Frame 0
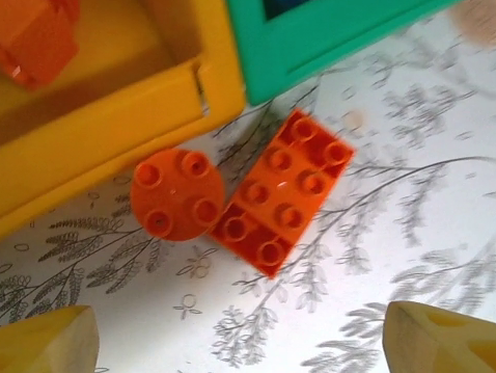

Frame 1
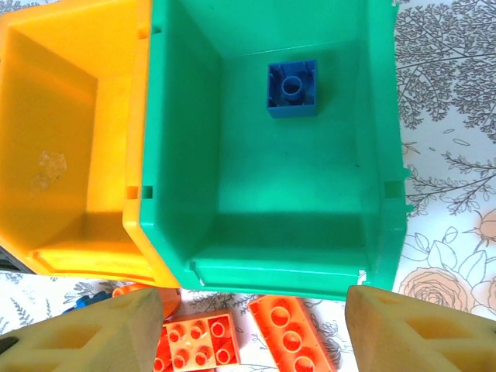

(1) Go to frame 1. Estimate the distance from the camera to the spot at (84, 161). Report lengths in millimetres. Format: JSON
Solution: {"answer_mm": 253}
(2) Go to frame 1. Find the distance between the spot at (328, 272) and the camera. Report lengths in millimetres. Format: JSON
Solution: {"answer_mm": 155}
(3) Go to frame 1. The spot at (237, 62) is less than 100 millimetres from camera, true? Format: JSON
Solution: {"answer": false}
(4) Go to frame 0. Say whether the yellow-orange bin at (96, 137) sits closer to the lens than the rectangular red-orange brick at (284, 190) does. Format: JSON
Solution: {"answer": true}
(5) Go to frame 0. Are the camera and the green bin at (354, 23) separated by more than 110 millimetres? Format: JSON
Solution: {"answer": true}
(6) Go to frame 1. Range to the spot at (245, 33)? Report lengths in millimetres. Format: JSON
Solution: {"answer_mm": 203}
